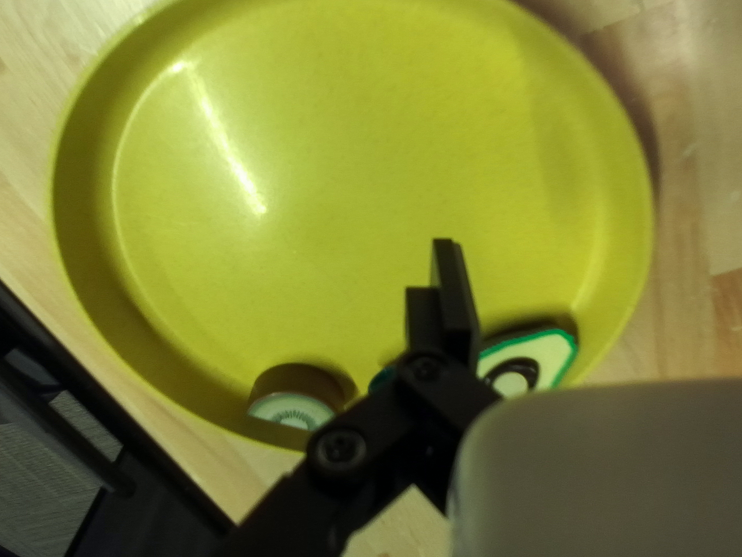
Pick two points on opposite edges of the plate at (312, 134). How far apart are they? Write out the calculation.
Real size ≈ 24.6 cm
Edge pixels: (54, 225), (653, 225)
Size in pixels = 653 − 54 = 599 px
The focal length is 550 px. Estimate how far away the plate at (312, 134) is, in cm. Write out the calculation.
Distance from the camera = focal length × real size ÷ size in pixels = 550 × 24.6 ÷ 599 = 22.6 cm
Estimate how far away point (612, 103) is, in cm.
19.4
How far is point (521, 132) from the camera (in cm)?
22.5
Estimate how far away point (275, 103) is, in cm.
21.9
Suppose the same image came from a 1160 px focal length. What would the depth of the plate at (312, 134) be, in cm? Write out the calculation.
Distance from the camera = focal length × real size ÷ size in pixels = 1160 × 24.6 ÷ 599 = 47.6 cm
